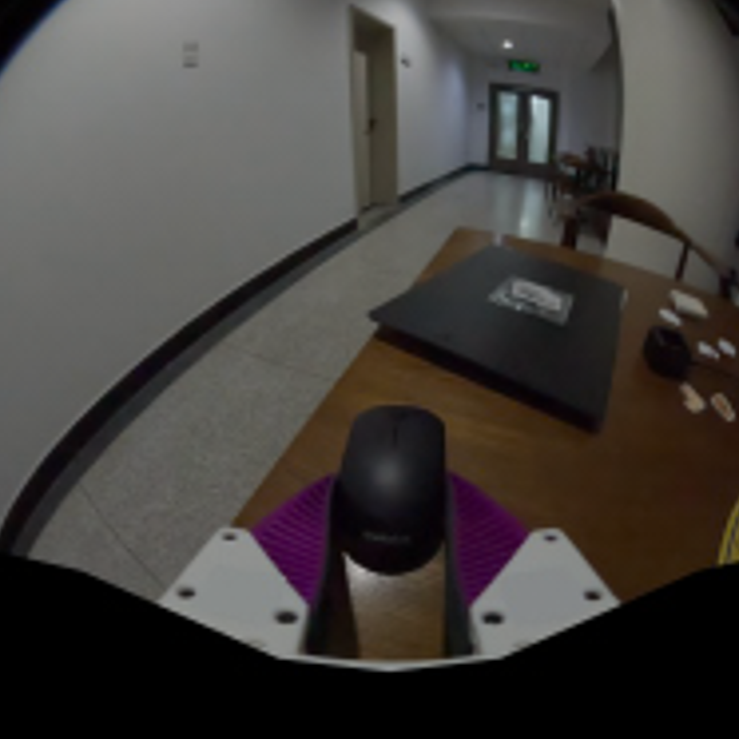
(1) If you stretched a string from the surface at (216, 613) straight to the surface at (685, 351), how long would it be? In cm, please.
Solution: I'd say 45.9 centimetres.
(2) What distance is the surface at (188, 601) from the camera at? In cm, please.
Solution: That's 6.5 centimetres.
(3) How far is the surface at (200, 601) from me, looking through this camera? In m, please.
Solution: Looks like 0.066 metres.
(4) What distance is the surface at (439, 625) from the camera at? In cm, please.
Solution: 15.6 centimetres or so.
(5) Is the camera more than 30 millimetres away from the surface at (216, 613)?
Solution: yes
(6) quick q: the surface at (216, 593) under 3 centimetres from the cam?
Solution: no
